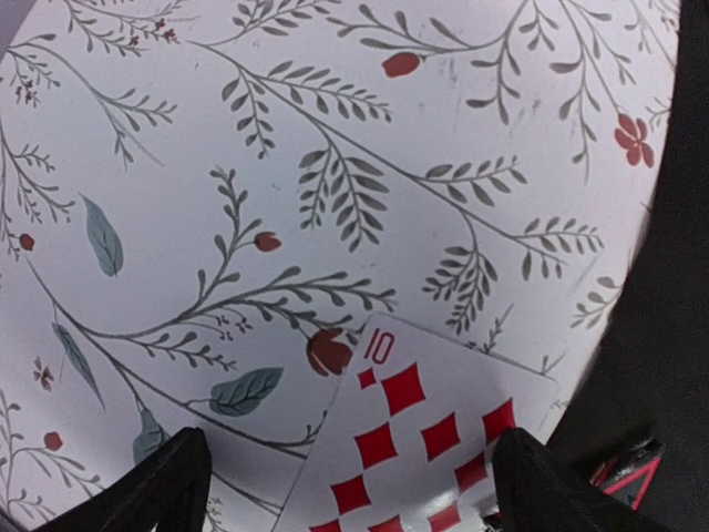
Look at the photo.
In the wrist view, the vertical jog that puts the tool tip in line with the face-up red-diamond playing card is 10 mm up.
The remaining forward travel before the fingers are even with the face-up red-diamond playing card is 7 mm.
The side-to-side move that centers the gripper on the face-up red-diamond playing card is 19 mm right.
